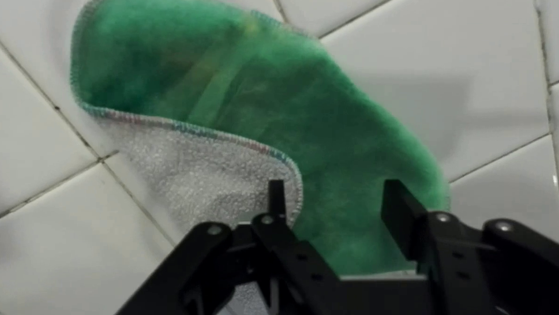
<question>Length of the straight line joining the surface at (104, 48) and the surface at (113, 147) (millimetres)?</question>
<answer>51</answer>
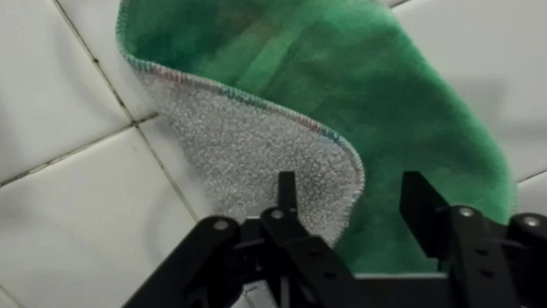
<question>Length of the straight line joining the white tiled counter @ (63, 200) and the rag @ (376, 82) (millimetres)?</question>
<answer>159</answer>
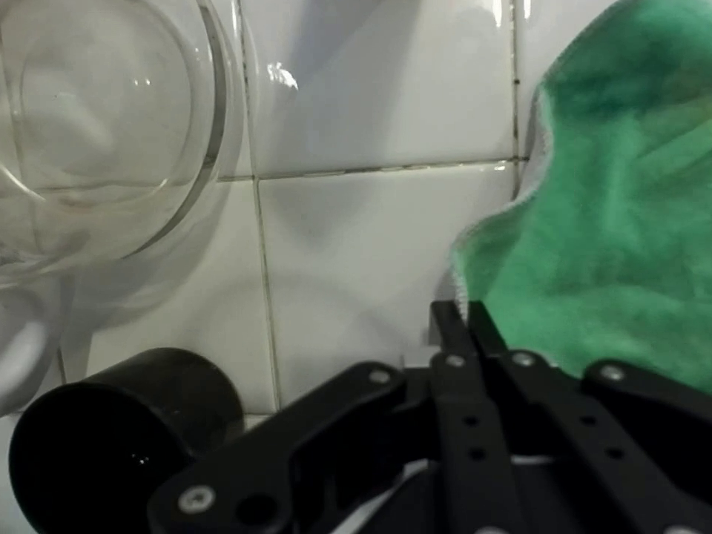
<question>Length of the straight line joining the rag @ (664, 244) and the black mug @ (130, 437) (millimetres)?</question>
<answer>258</answer>
